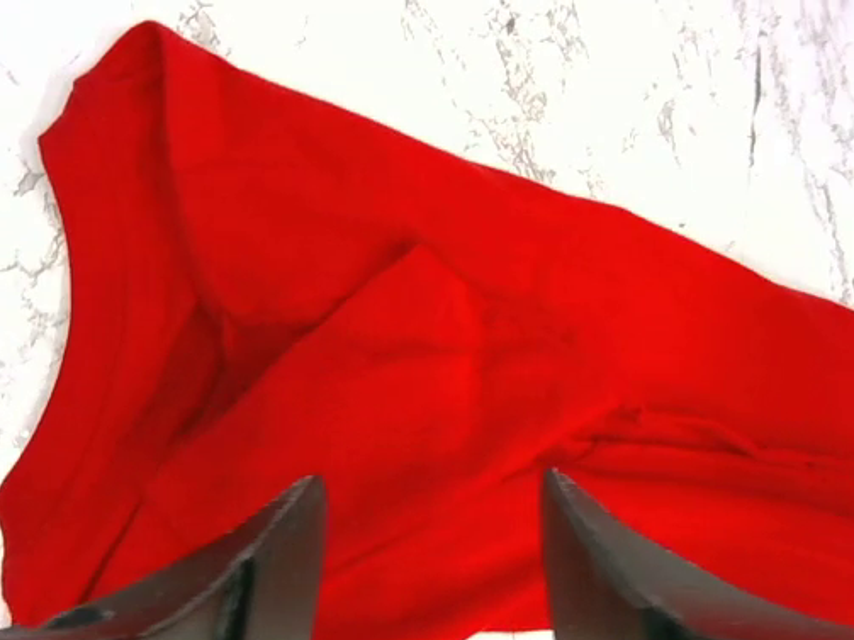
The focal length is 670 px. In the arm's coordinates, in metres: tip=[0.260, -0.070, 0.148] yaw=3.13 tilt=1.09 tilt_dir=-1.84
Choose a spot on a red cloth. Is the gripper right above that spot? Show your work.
Red cloth: pixel (313, 292)
Where the gripper would land: (288, 501)
Offset right in the image ≈ 0.008 m
Offset up in the image ≈ 0.087 m
Image right, in the arm's axes = (cos(yaw), sin(yaw)) = (cos(3.13), sin(3.13)) = (-1.000, 0.012)
Image up, in the arm's axes = (-sin(yaw), cos(yaw)) = (-0.012, -1.000)
Move = offset right × image right + offset up × image up = 0.008 × (-1.000, 0.012) + 0.087 × (-0.012, -1.000) = (-0.009, -0.087) m
New position = tip + move = (0.260, -0.070) + (-0.009, -0.087) = (0.251, -0.157) m
Distance to move = √((-0.009)² + (-0.087)²) = 0.087 m
Lined up (within 0.02 m)? 0.087 ≥ 0.02, so no
